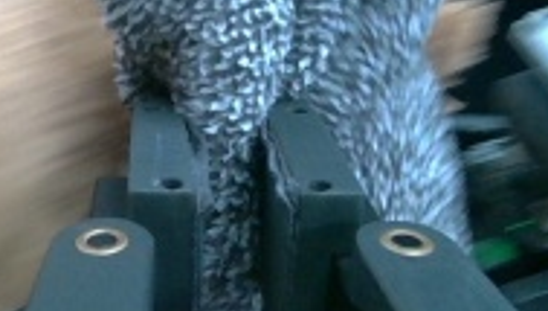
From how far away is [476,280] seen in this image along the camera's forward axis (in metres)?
0.074

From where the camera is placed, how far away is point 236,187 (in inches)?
4.01

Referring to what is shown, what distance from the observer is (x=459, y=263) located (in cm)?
7.7

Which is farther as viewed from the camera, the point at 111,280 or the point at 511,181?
the point at 511,181

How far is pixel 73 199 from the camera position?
112mm

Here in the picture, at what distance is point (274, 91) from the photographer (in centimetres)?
10.9

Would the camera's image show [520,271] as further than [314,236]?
Yes

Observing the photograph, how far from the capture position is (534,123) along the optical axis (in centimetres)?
20.5

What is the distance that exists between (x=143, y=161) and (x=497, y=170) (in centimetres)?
17.4

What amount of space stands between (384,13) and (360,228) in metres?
0.051

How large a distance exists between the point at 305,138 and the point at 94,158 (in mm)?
42

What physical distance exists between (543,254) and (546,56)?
6.4cm

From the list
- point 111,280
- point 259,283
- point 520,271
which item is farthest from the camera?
point 520,271

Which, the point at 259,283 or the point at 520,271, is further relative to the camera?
the point at 520,271

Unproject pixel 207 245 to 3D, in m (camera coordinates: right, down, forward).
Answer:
(-0.011, 0.014, 0.100)

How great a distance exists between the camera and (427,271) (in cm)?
7.5

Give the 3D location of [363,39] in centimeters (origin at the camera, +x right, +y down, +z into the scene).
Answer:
(1.6, -2.2, 12.1)

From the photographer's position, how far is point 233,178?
0.334ft

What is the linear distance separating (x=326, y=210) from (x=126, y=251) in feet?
0.089

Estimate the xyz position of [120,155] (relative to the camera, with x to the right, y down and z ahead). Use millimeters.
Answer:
(-30, 0, 118)

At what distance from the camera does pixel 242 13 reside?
101 mm

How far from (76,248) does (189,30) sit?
0.042m

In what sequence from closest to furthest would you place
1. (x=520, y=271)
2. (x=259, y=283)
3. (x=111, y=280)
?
1. (x=111, y=280)
2. (x=259, y=283)
3. (x=520, y=271)
